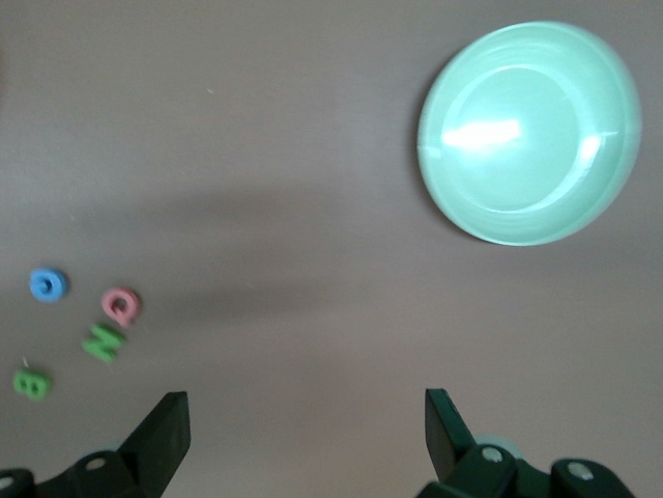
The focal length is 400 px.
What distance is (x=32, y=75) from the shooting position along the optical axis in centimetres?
36.7

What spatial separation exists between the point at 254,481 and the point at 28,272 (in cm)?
32.9

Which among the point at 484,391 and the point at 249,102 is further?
the point at 484,391

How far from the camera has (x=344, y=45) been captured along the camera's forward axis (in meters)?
0.369

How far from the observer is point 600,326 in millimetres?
428

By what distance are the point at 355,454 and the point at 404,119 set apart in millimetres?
364

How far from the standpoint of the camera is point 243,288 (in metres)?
0.410

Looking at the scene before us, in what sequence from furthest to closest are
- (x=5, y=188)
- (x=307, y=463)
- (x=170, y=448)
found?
(x=307, y=463) → (x=5, y=188) → (x=170, y=448)

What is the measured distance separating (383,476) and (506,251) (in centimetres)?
28.8

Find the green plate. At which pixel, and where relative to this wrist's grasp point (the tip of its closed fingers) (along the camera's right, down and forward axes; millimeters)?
(529,133), offset (200, -173, 220)

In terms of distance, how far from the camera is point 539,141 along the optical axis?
385mm

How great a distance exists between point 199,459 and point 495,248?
0.396 meters

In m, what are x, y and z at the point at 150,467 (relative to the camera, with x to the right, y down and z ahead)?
(-0.054, 0.064, 0.118)

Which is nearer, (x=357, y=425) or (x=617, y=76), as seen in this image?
(x=617, y=76)

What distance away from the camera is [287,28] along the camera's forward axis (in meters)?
0.365

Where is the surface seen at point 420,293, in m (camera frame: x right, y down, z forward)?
(0.089, 0.044, 0.416)

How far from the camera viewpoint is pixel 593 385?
1.447 ft

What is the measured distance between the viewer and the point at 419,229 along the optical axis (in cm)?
40.4
